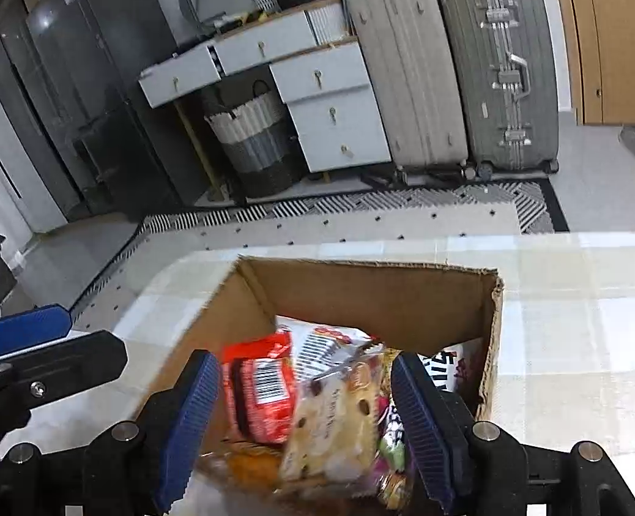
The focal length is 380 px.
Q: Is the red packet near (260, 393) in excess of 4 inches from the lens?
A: Yes.
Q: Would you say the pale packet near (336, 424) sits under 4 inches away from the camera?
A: No.
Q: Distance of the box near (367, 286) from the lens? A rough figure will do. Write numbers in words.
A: Ten inches.
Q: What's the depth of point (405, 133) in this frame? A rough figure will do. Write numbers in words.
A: Fifty-one inches.
